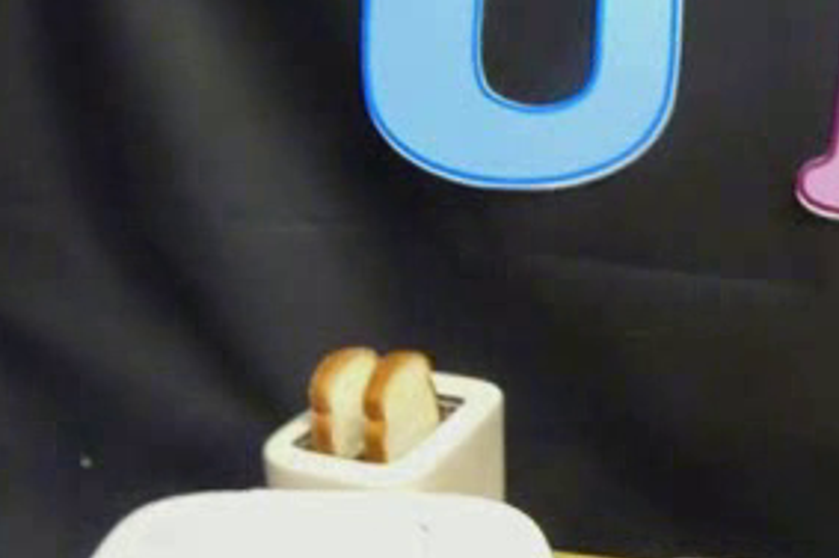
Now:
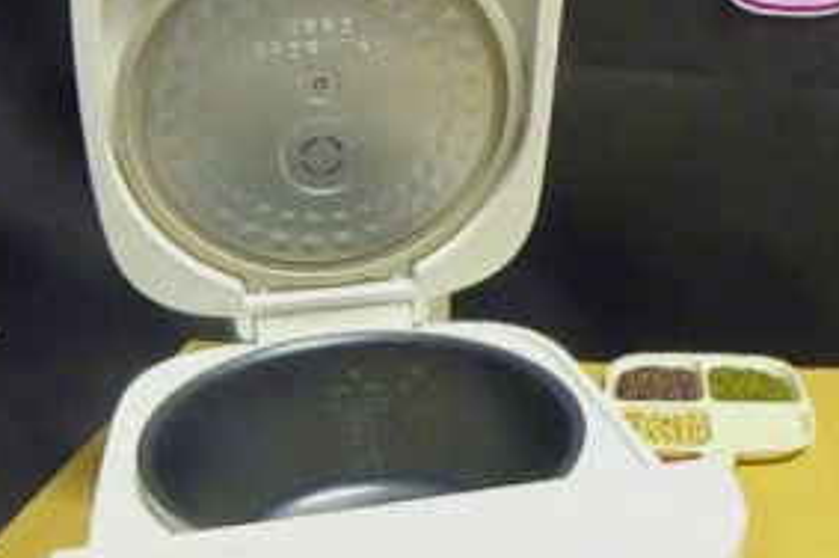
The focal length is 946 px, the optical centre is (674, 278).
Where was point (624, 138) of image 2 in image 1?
[697, 345]
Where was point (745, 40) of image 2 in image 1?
[820, 244]
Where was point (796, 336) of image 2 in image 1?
out of view
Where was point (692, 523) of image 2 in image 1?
out of view
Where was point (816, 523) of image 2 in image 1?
out of view
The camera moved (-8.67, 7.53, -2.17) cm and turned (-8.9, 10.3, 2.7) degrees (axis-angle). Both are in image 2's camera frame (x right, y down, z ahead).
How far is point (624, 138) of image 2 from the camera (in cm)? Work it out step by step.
Same point in image 1: (697, 345)
Lens distortion: too large to triangulate
Estimated depth: about 81.2 cm
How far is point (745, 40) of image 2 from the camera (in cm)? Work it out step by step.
Same point in image 1: (820, 244)
Lens distortion: too large to triangulate
Estimated depth: about 79.0 cm
